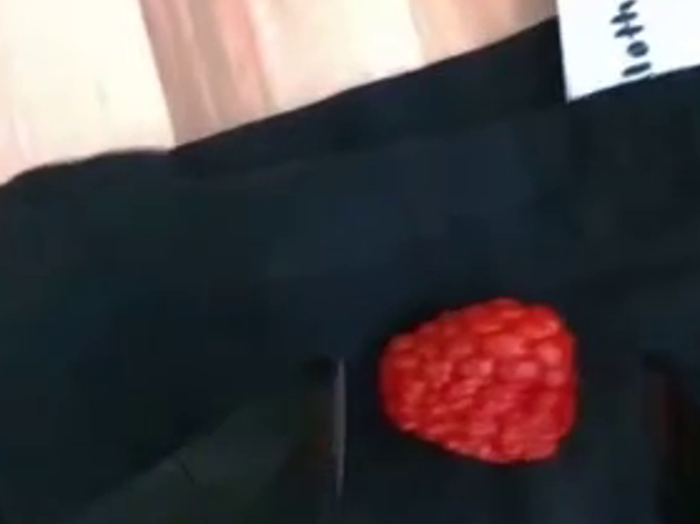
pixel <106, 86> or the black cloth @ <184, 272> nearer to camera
The black cloth @ <184, 272>
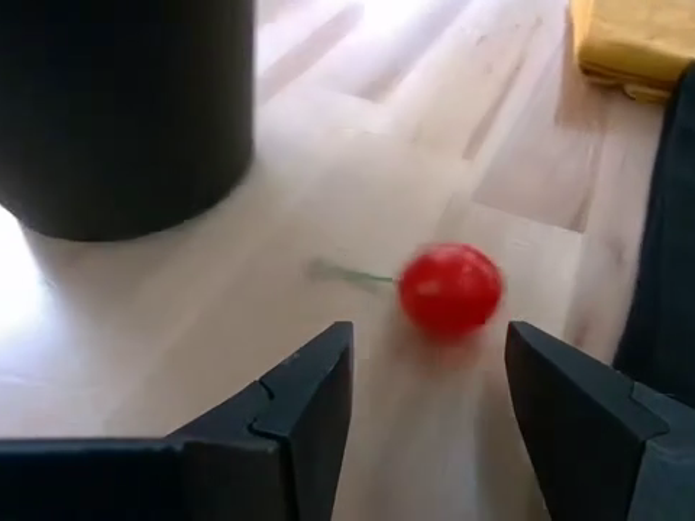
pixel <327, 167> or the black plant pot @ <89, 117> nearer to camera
The black plant pot @ <89, 117>
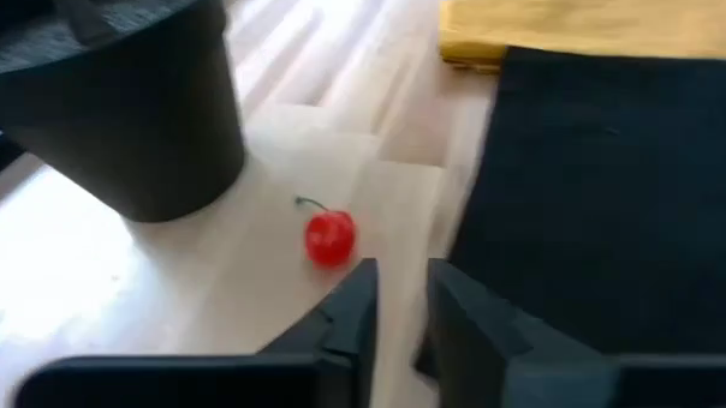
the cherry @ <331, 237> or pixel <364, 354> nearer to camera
Pixel <364, 354>
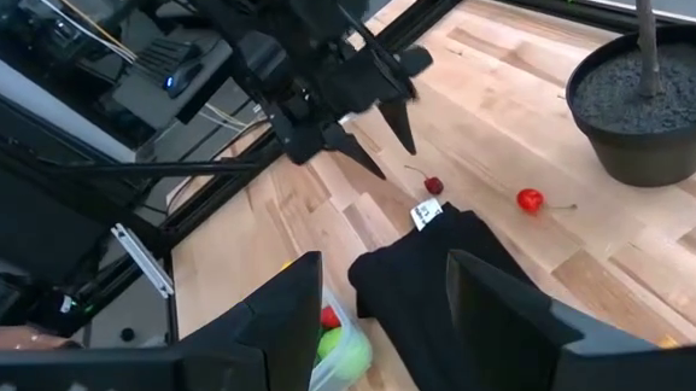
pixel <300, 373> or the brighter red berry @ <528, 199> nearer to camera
Pixel <300, 373>
